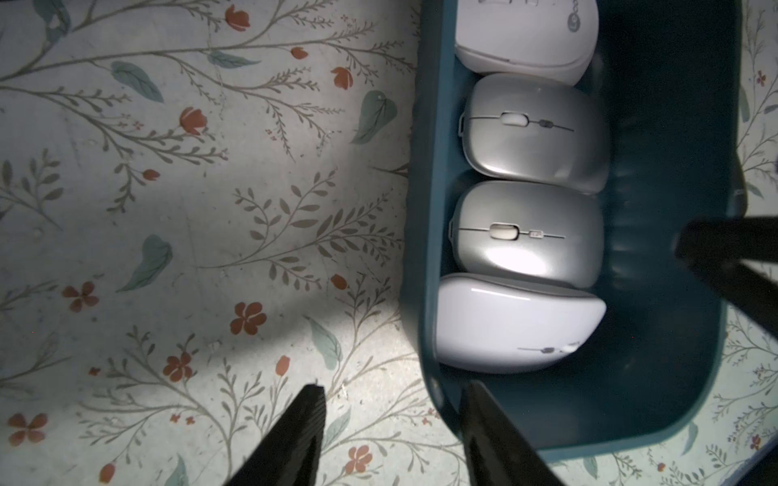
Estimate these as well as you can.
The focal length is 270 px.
The teal storage box at (617, 397): offset from the fingertips, in the hand frame? I need it in mm. Count left and up and forward as positive. -> (-120, -44, 31)
What distance along the pointing axis separates the jaws from the white mouse at (511, 326)? I need it in mm. -> 44
how much further does the gripper need to advance to be level with the white mice at (536, 37)
I need it in mm. -> 123
With depth held fixed, what translation aligns the gripper with the white mice at (536, 37)? I need it in mm. Positive means left and up. -> (-83, 115)
Follow the gripper's pointing line: does it get within 30 mm of the white mouse at (511, 326)? Answer yes or no. -> no
